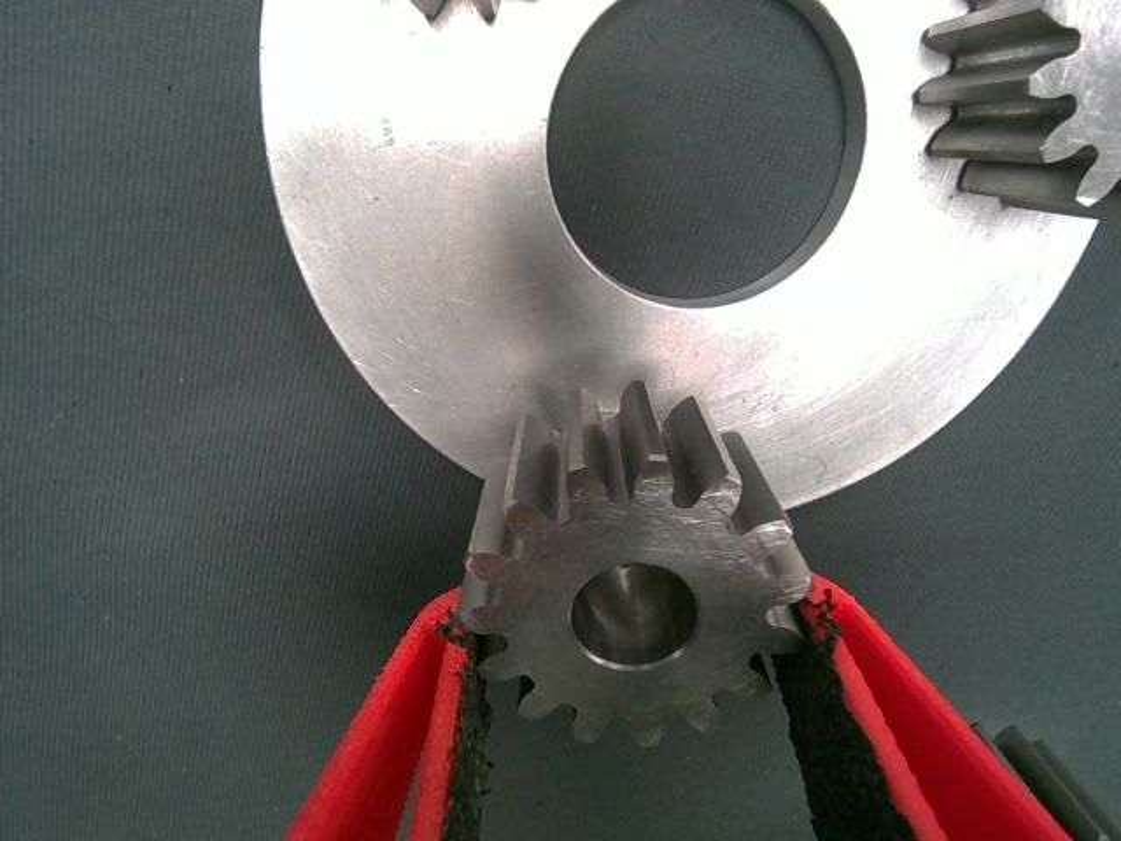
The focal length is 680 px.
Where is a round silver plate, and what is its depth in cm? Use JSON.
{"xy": [452, 284], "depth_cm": 11.0}
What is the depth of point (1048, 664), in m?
0.16
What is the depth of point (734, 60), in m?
0.11
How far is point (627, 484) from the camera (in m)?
0.07
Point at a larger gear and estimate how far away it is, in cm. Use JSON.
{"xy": [613, 517], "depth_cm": 7.4}
